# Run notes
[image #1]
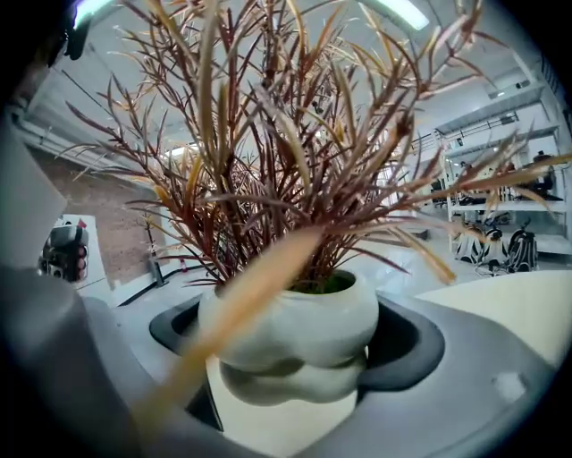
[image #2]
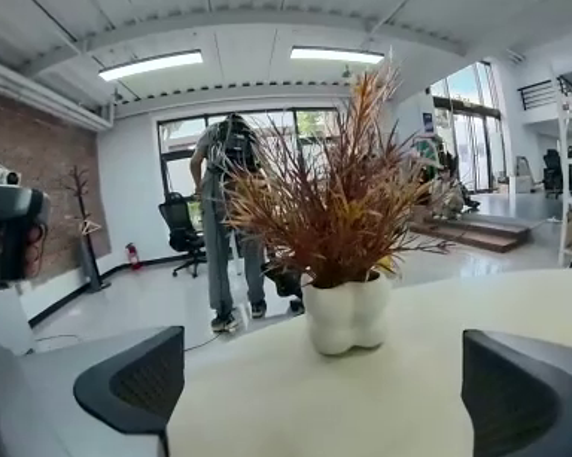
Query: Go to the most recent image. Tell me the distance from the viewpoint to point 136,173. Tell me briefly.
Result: Around 3.73 meters.
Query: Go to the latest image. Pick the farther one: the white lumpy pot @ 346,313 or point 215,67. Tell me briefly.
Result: Farther: point 215,67
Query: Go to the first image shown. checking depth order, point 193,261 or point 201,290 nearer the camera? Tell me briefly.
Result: Point 201,290, by the look of it.
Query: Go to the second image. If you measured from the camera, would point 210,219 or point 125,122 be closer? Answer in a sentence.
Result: The nearer one is point 210,219.
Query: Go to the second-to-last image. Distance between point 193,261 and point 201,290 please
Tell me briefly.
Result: 1.94 meters or so.
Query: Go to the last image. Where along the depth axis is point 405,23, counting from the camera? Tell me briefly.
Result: Roughly 1.89 meters from the viewpoint.
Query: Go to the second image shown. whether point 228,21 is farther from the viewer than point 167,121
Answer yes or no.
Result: no
